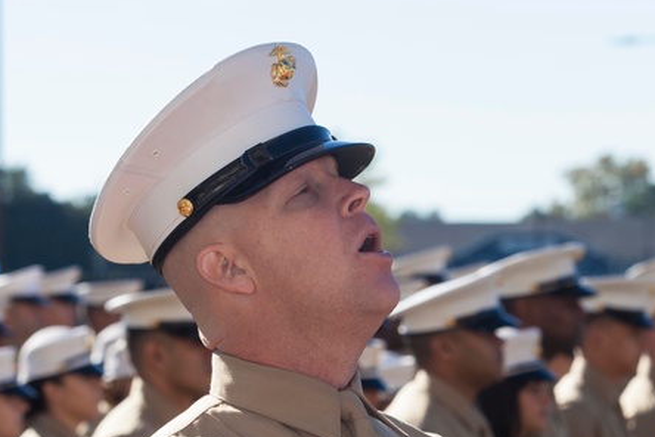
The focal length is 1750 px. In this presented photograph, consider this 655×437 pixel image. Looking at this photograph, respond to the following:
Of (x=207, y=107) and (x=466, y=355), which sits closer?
(x=207, y=107)

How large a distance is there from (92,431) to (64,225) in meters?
25.8

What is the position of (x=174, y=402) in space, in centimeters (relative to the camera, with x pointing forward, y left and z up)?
(676, 59, -71)

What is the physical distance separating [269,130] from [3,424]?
15.4 ft

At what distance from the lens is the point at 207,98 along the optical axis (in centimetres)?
267

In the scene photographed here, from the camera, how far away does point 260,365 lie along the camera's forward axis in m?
2.62

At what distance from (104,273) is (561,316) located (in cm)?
2012

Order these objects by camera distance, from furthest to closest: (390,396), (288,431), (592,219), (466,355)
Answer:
1. (592,219)
2. (390,396)
3. (466,355)
4. (288,431)

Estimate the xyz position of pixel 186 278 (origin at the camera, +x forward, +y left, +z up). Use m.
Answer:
(2.68, 0.21, -0.09)

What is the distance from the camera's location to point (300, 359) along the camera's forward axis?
2623 mm

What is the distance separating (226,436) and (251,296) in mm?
213

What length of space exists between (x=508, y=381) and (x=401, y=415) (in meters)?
0.44

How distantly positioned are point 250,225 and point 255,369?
22 cm

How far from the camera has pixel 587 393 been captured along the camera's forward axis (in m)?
7.84

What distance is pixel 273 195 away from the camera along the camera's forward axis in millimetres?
2617

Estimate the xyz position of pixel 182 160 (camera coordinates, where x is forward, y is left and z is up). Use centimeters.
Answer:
(266, 22, 9)

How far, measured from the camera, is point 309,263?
2582 millimetres

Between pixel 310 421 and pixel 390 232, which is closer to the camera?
pixel 310 421

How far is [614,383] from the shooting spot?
8.00 m

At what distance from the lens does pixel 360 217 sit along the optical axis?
2.65m

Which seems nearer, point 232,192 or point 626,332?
point 232,192

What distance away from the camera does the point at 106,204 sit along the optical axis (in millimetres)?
2725

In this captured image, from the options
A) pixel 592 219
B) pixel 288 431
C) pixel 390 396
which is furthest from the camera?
pixel 592 219
